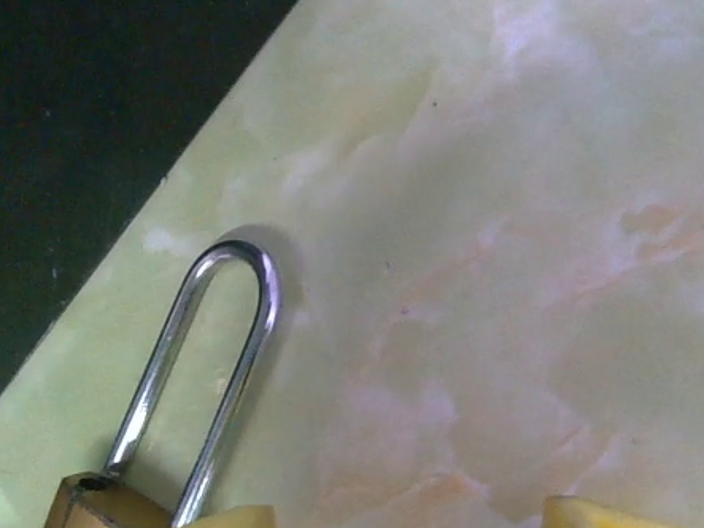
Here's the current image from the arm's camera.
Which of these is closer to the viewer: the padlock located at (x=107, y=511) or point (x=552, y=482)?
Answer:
That would be point (x=552, y=482).
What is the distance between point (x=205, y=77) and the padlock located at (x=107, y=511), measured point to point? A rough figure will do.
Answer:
roughly 8 cm
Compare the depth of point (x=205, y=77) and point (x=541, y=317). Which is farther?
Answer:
Point (x=205, y=77) is the more distant one.
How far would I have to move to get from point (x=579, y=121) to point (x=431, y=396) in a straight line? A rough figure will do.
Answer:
5 cm or so.
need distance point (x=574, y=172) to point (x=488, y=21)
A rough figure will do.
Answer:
Just about 3 cm.
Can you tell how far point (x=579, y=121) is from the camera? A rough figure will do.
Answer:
It's roughly 10 cm from the lens.
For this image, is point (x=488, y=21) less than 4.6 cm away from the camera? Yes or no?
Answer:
no
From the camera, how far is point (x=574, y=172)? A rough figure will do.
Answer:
Point (x=574, y=172) sits about 10 cm away.
